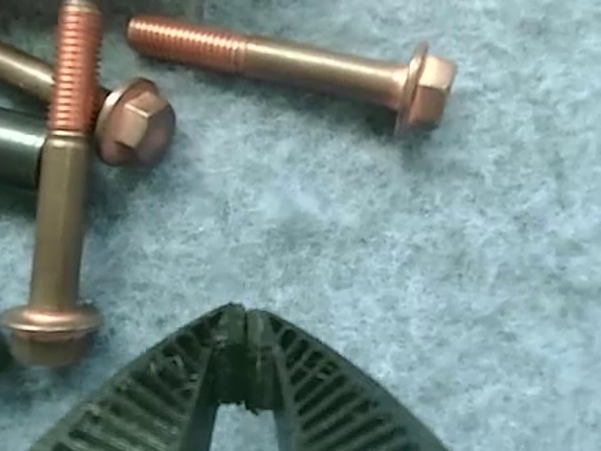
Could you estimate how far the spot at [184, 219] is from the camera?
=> 0.144 m from the camera.
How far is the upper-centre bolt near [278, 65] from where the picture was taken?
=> Somewhere near 0.137 m.
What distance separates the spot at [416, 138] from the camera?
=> Approximately 0.142 m.
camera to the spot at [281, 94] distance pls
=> Looks like 0.145 m.
